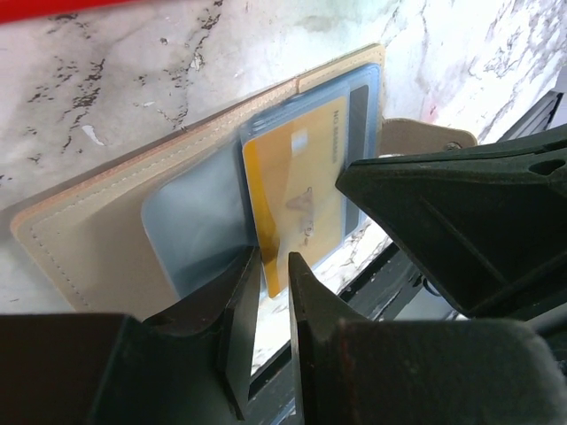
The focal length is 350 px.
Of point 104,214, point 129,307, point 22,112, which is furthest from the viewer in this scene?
point 129,307

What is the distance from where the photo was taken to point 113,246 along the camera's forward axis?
10.7 cm

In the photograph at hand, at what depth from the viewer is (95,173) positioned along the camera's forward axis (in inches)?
3.72

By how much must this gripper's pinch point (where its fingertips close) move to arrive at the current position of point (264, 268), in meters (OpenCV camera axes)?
(-0.003, 0.005, 0.009)

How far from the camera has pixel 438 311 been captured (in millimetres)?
612

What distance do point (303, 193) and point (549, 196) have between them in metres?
0.09

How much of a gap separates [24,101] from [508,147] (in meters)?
0.15

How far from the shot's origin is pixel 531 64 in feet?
1.22

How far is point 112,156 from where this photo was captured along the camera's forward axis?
0.315ft

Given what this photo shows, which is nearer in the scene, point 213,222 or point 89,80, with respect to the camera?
point 89,80

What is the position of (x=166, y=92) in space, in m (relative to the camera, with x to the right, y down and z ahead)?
(-0.034, -0.036, 0.099)

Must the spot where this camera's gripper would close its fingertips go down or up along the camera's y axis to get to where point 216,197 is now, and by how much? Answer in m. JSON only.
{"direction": "up", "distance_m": 0.026}

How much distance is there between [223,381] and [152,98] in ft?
0.25

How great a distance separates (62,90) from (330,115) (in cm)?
9.7

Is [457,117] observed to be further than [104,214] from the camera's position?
Yes

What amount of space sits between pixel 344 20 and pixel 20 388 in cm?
15.0

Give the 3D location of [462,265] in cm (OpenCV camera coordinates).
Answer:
(7.4, 2.0, 14.3)

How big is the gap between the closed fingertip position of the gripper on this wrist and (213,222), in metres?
0.03

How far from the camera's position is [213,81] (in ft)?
0.36

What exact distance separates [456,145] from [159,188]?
14.1 centimetres

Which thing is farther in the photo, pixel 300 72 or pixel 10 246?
pixel 300 72

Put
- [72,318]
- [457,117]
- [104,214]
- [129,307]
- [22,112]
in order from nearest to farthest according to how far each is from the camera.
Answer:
[72,318], [22,112], [104,214], [129,307], [457,117]

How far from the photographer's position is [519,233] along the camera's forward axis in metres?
0.12

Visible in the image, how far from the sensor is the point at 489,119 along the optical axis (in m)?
0.35

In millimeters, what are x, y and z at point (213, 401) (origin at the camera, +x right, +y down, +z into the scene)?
(-14, 36, 68)

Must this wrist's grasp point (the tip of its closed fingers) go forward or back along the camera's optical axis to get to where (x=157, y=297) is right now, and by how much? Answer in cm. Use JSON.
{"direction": "back", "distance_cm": 2.2}

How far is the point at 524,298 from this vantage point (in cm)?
12.3
